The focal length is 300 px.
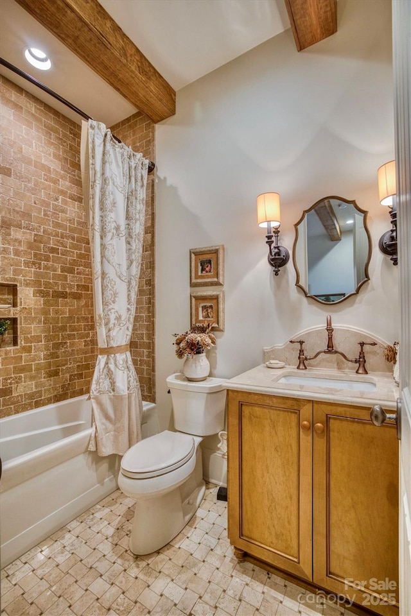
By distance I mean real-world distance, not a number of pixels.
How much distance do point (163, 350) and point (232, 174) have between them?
1457mm

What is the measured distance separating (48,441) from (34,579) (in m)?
0.95

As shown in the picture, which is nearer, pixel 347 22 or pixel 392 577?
pixel 392 577

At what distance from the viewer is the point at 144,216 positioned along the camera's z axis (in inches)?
95.3

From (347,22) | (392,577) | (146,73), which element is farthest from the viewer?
(146,73)

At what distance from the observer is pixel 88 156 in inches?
81.4

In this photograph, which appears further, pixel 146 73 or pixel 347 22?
pixel 146 73

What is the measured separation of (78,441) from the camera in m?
1.84

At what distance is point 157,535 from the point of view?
5.14 ft

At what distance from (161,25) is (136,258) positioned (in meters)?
1.49

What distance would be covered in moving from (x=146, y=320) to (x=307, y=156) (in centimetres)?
172

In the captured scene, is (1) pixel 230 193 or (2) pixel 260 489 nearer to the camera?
(2) pixel 260 489

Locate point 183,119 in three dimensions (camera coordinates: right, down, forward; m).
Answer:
(-0.18, -1.54, 2.40)

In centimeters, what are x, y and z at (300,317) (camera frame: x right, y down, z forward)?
(59, 6, 185)

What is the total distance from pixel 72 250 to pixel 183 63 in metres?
1.72

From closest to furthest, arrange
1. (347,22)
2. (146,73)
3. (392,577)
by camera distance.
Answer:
(392,577) → (347,22) → (146,73)

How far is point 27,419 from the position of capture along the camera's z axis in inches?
85.1

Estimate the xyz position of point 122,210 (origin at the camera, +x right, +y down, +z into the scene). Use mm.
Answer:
(-602, -709, 2137)

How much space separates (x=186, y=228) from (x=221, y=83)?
109cm

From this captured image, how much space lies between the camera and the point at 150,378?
249 cm

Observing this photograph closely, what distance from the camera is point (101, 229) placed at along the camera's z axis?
206 cm

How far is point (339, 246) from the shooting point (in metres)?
1.74

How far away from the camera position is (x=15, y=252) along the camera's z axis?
2.20 m
